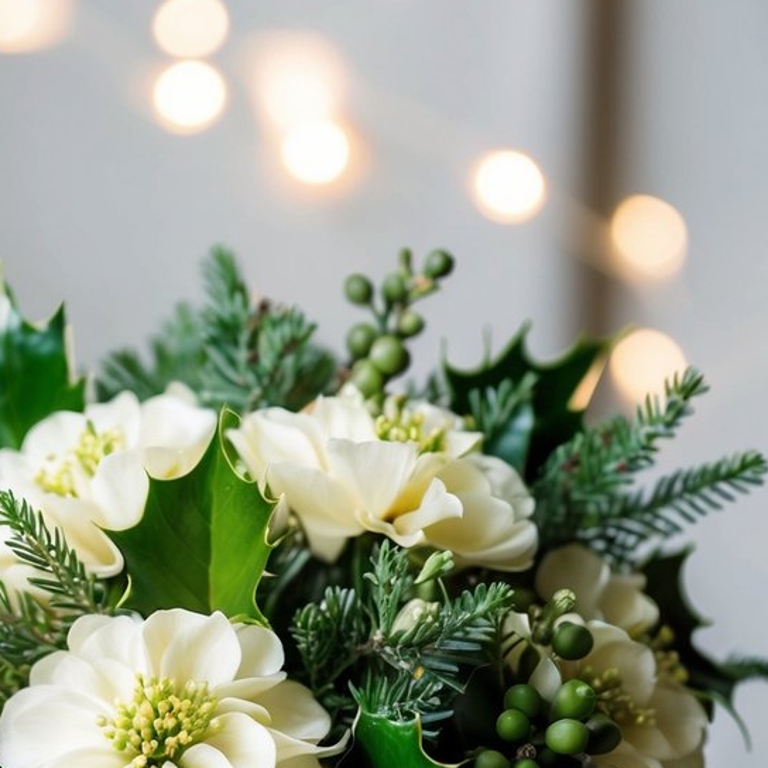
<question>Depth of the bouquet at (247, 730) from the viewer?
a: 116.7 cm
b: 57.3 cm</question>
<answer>b</answer>
